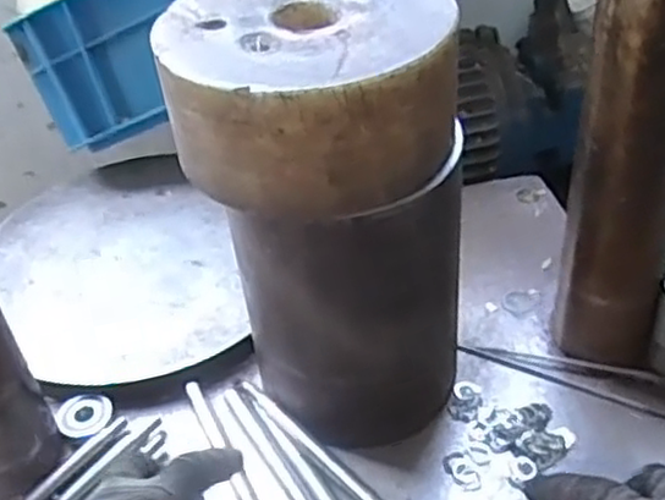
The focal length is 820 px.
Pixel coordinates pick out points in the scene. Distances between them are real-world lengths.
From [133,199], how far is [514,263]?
31.7 cm

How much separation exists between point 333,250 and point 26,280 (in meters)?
0.32

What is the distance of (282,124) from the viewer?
1.178 ft

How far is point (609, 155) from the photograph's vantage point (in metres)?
0.45

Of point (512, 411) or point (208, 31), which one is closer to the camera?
point (208, 31)

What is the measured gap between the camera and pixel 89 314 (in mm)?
597

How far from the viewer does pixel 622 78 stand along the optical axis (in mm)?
415

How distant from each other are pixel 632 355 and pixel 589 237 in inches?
3.76

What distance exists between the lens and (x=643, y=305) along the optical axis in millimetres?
511

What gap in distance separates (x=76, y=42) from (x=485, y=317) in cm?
39.4

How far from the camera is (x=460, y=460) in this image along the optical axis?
0.50 m

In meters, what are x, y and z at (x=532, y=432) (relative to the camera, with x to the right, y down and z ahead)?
(0.122, 0.112, 0.503)

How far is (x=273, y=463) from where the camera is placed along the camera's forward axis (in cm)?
50.0

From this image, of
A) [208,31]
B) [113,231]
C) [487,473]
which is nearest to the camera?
[208,31]

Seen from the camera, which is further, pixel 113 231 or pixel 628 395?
pixel 113 231

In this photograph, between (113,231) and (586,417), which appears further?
(113,231)

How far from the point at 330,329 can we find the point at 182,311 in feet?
0.59

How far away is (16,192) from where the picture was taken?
1.05 metres

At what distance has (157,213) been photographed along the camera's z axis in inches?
26.51

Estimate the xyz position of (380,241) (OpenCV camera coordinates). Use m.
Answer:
(0.024, -0.004, 0.406)

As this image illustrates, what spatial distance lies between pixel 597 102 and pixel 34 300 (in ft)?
1.37

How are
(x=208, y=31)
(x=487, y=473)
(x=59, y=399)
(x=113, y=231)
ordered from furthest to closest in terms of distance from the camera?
1. (x=113, y=231)
2. (x=59, y=399)
3. (x=487, y=473)
4. (x=208, y=31)

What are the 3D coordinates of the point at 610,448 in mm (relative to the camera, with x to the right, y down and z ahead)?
(168, 120, 498)
